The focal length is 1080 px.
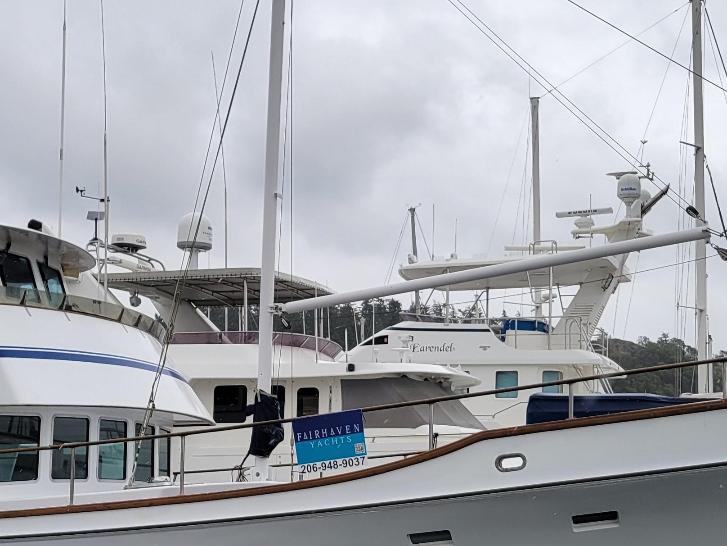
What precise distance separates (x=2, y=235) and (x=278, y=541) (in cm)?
531

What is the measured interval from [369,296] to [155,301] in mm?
11116

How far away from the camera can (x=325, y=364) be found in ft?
63.9

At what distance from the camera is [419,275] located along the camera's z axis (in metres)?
27.2

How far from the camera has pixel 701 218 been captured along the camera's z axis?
46.1 ft

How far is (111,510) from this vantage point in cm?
867

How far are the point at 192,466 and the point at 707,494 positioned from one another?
8.23 m

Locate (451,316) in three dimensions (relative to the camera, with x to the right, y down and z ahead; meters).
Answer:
(2.16, 1.16, 27.73)

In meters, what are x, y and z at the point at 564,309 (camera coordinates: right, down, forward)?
(4.73, 0.94, 26.40)

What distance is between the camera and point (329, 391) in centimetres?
1934

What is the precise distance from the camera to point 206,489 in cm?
865

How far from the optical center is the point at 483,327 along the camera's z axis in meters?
25.0

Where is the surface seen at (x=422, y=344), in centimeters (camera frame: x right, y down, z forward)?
(131, 167, 2482)

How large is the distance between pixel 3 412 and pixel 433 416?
9.97 metres

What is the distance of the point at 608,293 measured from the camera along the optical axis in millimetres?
25287

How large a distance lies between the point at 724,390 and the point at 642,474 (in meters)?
1.89

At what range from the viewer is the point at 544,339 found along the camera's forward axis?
83.7 feet

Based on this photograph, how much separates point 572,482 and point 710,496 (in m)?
0.97
